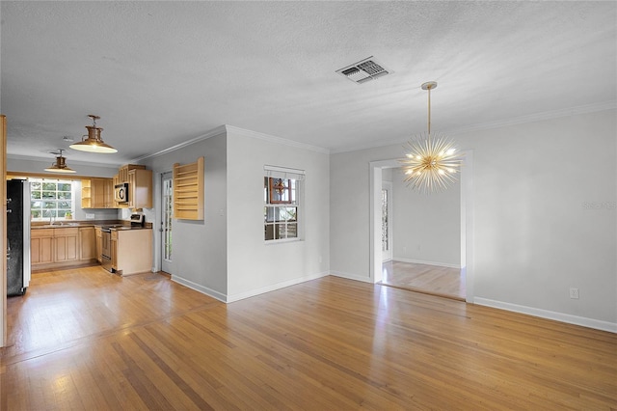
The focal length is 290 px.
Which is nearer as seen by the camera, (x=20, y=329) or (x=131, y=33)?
(x=131, y=33)

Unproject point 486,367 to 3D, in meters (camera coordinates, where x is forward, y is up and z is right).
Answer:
(2.47, -1.37, 1.51)

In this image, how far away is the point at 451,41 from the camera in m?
2.00

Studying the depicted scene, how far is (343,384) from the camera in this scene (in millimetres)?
2244

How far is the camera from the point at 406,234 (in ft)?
23.8

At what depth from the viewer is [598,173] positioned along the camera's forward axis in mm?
3303

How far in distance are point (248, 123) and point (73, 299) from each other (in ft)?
12.0

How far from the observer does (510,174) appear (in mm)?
3840

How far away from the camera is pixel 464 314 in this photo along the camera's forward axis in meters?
3.72

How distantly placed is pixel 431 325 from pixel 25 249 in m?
6.16

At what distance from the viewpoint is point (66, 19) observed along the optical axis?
68.5 inches

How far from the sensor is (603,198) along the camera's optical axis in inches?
129

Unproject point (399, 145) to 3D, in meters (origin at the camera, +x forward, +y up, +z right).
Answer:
(4.90, 1.01, 1.53)

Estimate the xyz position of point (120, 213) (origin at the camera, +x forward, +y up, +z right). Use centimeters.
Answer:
(802, -23, -516)

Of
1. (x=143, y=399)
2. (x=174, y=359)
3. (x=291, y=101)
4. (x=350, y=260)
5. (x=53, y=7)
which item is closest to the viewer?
(x=53, y=7)

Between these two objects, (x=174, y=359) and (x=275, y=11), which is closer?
(x=275, y=11)

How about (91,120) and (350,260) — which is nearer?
(91,120)

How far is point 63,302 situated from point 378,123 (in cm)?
514

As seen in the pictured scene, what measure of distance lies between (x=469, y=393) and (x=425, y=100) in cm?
268

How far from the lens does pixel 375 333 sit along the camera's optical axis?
316cm

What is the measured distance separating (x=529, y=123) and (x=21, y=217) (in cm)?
748

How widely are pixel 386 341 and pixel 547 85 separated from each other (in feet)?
9.57

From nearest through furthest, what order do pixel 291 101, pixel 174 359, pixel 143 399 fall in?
pixel 143 399 → pixel 174 359 → pixel 291 101
